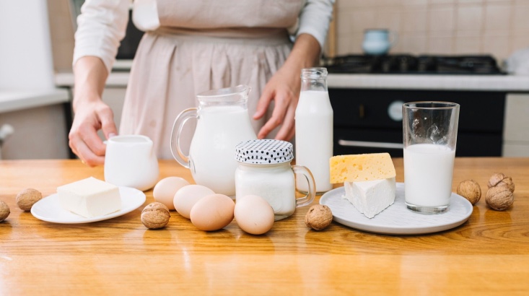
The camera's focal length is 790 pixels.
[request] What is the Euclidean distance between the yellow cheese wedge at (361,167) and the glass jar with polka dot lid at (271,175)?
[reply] approx. 5 inches
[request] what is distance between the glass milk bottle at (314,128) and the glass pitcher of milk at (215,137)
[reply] approx. 6 inches
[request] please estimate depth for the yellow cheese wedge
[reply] approx. 42 inches
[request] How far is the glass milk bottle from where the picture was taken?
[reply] approx. 46 inches
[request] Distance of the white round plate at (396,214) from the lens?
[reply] approx. 41 inches
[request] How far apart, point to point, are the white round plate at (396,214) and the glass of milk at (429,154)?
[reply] approx. 4 inches
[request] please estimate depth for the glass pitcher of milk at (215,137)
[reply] approx. 46 inches
